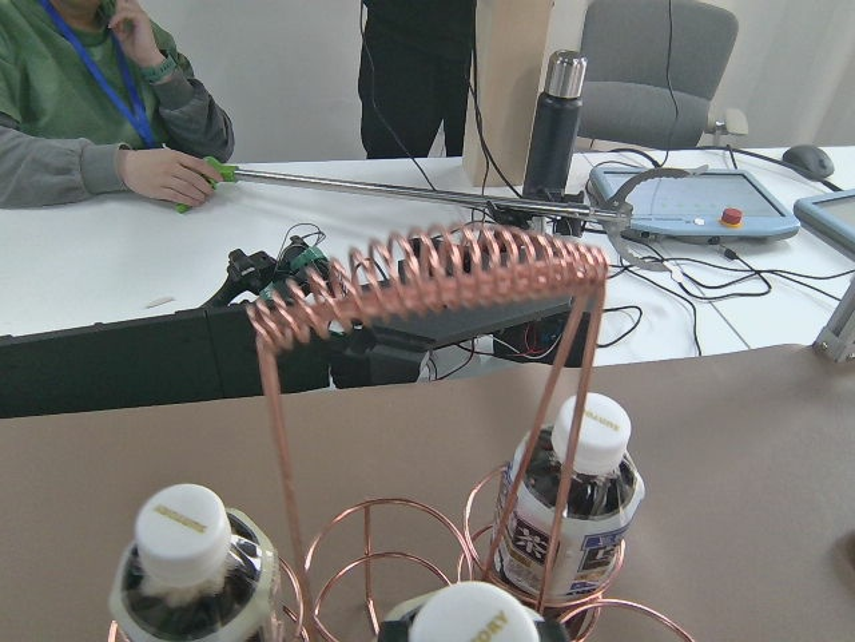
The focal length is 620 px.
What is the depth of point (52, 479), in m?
0.469
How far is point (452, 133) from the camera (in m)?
1.392
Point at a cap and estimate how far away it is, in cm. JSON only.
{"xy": [182, 524], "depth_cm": 21.9}
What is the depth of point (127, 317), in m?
0.782
